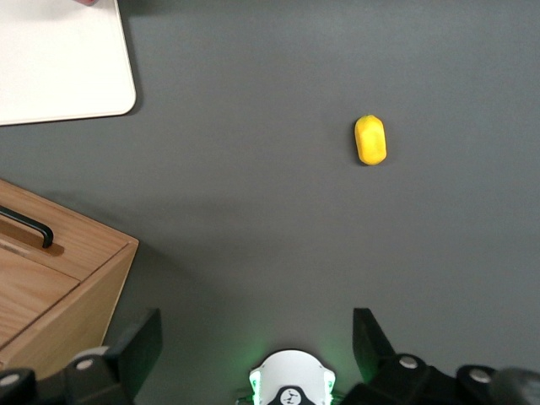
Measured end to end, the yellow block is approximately 79 millimeters.
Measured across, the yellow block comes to 43 millimeters.
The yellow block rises 46 millimeters from the table.
